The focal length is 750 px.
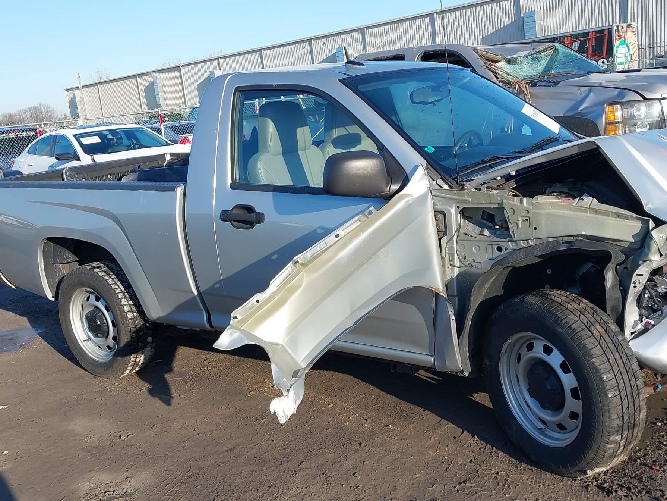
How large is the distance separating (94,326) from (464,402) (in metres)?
2.85

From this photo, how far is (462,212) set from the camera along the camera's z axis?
3575mm

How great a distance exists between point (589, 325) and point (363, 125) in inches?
61.2

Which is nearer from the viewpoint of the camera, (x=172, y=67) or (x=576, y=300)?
(x=576, y=300)

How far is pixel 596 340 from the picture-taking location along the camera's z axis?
3.09 meters

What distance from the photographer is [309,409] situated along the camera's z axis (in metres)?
4.55

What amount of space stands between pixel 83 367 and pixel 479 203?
363cm

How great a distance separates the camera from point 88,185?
5.27 meters

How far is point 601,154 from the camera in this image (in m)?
3.72

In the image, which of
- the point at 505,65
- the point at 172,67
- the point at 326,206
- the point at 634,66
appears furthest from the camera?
the point at 172,67

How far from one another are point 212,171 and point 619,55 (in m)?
21.0

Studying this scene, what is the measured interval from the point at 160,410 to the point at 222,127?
1.86 metres

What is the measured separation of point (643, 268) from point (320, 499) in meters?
1.82

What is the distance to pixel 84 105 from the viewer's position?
157 ft

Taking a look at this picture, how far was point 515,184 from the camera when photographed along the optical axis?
12.5 ft

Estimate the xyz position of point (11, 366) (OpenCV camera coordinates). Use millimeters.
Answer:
(-2575, 932, 6132)

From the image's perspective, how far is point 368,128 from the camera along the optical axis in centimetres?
390

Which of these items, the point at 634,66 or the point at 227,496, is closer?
the point at 227,496

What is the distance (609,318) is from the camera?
3.20 meters

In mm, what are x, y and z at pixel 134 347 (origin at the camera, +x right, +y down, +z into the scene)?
(-1384, 676, 5300)

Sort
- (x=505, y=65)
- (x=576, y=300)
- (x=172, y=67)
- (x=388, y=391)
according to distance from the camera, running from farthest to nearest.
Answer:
(x=172, y=67), (x=505, y=65), (x=388, y=391), (x=576, y=300)

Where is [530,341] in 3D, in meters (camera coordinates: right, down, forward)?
(0.91, 0.42, 3.41)
